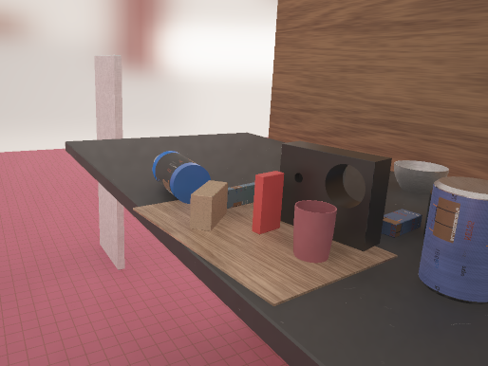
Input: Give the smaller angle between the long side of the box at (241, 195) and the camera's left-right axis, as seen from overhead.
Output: 44 degrees.
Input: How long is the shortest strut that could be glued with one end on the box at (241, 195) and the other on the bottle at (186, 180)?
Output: 3cm.
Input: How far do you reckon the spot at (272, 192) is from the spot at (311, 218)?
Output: 10cm.
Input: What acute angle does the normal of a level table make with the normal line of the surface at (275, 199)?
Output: 90 degrees.
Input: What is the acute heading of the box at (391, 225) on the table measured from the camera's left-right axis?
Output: 42 degrees.
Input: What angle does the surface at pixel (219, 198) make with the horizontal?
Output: 89 degrees.
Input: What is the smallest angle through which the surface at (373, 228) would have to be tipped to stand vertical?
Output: 0 degrees.
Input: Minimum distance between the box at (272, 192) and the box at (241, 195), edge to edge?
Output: 9cm.
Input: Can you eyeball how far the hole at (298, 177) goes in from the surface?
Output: 1cm.
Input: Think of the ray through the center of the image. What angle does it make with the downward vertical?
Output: 75 degrees.
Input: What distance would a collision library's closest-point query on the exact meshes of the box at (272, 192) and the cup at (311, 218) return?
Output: 5cm.
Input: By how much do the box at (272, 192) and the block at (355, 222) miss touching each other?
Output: 2cm.
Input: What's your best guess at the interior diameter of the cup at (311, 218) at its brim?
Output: 4cm.
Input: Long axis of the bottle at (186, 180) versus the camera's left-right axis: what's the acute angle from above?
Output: 62 degrees.
